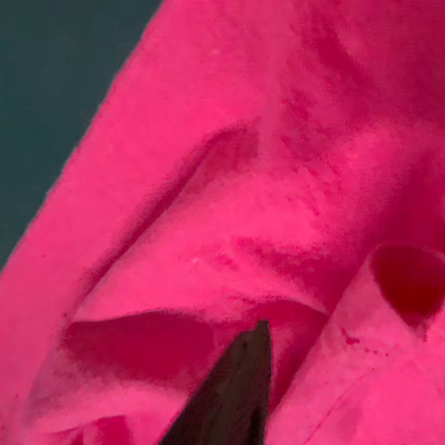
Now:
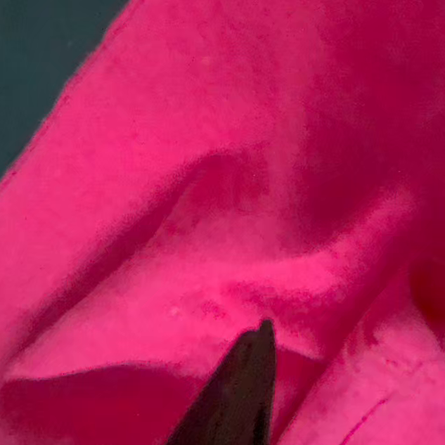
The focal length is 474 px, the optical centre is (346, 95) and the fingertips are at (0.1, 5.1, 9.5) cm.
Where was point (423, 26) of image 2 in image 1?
[371, 17]
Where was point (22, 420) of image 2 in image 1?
[82, 352]
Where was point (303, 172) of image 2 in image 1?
[283, 139]
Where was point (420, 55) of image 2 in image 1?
[370, 41]
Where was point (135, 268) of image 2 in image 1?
[165, 223]
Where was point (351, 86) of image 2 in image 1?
[317, 68]
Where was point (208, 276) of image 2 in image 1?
[221, 231]
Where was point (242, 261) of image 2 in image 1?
[245, 218]
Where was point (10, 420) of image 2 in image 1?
[74, 352]
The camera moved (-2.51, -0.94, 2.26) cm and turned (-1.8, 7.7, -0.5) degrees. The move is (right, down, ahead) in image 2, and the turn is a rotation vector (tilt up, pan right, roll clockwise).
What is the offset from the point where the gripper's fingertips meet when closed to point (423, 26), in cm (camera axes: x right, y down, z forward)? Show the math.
In image 1: (371, 17)
Lens distortion: small
Corrected for the turn = (371, 17) rotated by (1.8, -7.7, 0.5) degrees = (308, 1)
Shift in x = 308 − 423 = -115 px
Pixels from centre = 308 − 346 = -38 px
Depth = (focal length × move right − pixels from centre × move ahead) / shift = (474 × (-2.51) − (-38) × 2.26) / (-115) = (-1189.74 − (-85.88)) / (-115) = -1103.86 / (-115) = 9.6 cm
Right of the camera = (x − centre x) × depth / focal length = (423 − 346) × 9.6 / 474 = 1.6 cm
Down from the camera = (y − centre y) × depth / focal length = (26 − 95) × 9.6 / 474 = -1.4 cm
Offset = (right, down, depth) − fingertips = (1.6, -1.4, 9.6) − (0.1, 5.1, 9.5) = (1.5, -6.5, 0.1) cm
Is that point where the fingertips would close? no
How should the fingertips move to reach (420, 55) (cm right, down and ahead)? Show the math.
In image 1: (370, 41)
Lens distortion: small
Corrected for the turn = (370, 41) rotated by (1.8, -7.7, 0.5) degrees = (307, 26)
Shift in x = 307 − 420 = -113 px
Pixels from centre = 307 − 346 = -39 px
Depth = (focal length × move right − pixels from centre × move ahead) / shift = (474 × (-2.51) − (-39) × 2.26) / (-113) = (-1189.74 − (-88.14)) / (-113) = -1101.6 / (-113) = 9.7 cm
Right of the camera = (x − centre x) × depth / focal length = (420 − 346) × 9.7 / 474 = 1.5 cm
Down from the camera = (y − centre y) × depth / focal length = (55 − 95) × 9.7 / 474 = -0.8 cm
Offset = (right, down, depth) − fingertips = (1.5, -0.8, 9.7) − (0.1, 5.1, 9.5) = (1.4, -5.9, 0.2) cm
Is that point where the fingertips would close? no
